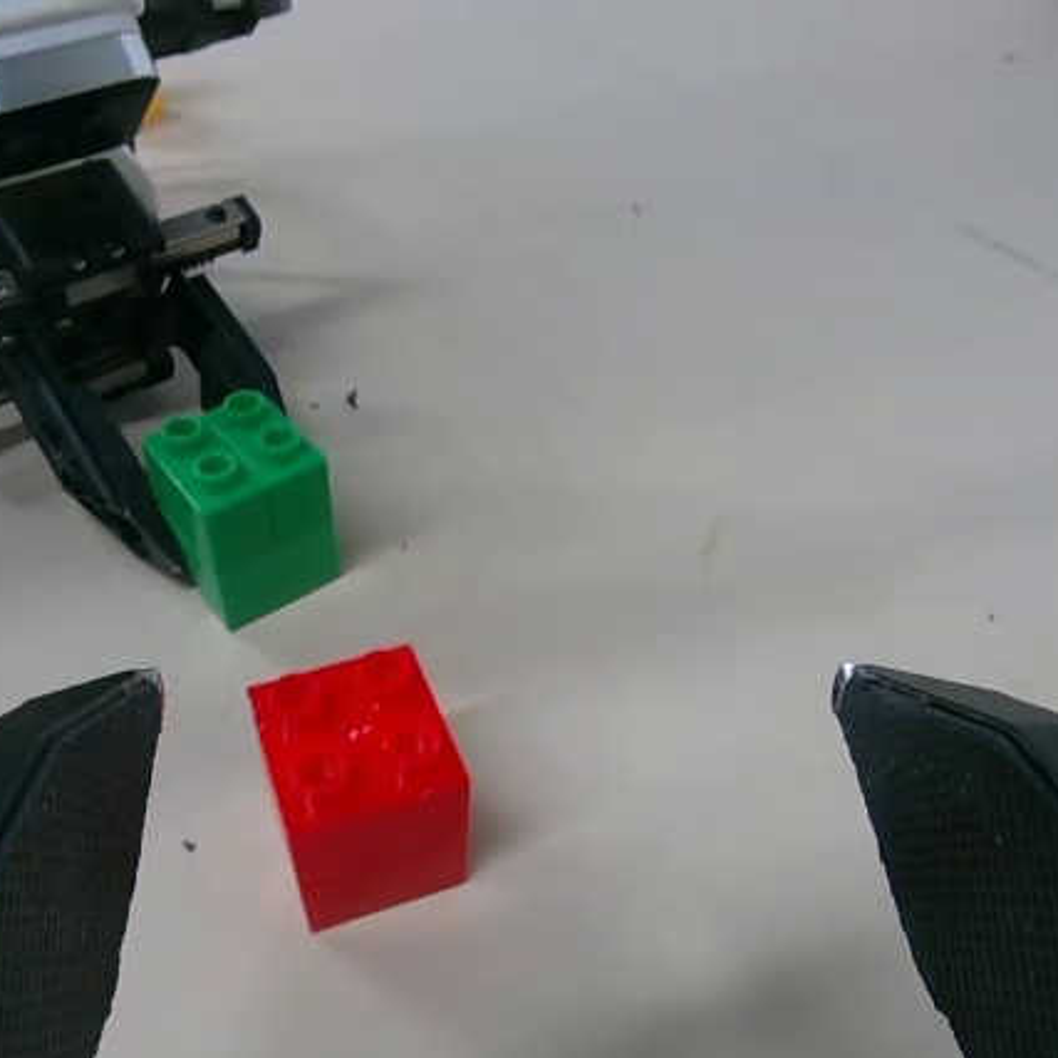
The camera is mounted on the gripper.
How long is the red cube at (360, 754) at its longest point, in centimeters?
around 4.3 cm
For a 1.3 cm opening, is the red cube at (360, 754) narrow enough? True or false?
false
